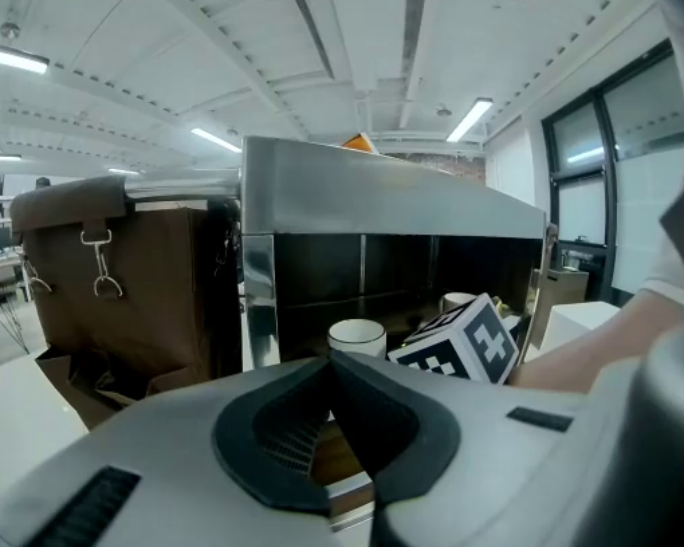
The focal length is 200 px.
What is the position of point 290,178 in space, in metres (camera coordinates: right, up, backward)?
(-0.041, 0.076, -0.149)

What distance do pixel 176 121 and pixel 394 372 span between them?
13.430 ft

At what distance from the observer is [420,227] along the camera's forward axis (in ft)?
0.71

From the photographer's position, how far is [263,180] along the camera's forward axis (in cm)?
14.1

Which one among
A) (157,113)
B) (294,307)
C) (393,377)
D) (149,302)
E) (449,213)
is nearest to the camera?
(393,377)

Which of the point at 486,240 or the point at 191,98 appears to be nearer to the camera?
the point at 486,240

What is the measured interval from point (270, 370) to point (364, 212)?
0.493 ft

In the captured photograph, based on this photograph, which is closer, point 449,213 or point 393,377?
point 393,377

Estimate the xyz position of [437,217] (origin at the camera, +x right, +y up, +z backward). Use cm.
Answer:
(11.5, 6.5, -22.6)

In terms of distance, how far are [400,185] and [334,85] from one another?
9.587 ft

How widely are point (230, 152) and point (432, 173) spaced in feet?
15.61

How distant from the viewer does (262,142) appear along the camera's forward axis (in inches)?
5.24

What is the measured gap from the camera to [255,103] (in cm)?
220.8

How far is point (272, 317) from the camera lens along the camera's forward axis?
16.7 centimetres

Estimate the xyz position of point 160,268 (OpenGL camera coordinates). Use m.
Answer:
(-0.149, 0.002, -0.131)

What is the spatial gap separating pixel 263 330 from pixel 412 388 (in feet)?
0.43

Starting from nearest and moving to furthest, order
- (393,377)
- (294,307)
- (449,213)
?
(393,377), (449,213), (294,307)

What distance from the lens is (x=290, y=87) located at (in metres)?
1.98

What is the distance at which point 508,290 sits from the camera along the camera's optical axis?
1.891 ft

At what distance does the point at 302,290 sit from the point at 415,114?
11.571 ft

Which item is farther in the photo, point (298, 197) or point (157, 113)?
point (157, 113)

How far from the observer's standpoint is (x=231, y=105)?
2135mm

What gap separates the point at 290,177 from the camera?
0.15m
